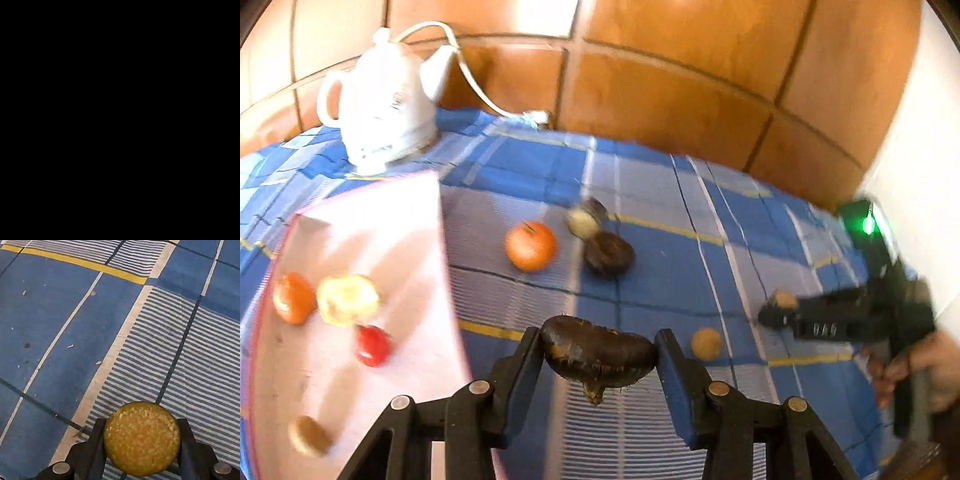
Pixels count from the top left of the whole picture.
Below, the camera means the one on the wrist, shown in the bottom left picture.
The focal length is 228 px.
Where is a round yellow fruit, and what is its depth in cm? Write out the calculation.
Location: (142, 445)
Opposite edges: (103, 443), (180, 434)
Apparent size = √((180 − 103)² + (443 − 434)²) = 78 px
Real size ≈ 3.6 cm
Depth = focal length × real size ÷ apparent size = 228 × 3.6 ÷ 78 = 10.5 cm
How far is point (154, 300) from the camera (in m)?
0.153
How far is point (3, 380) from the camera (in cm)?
13.4
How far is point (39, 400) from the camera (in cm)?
12.9
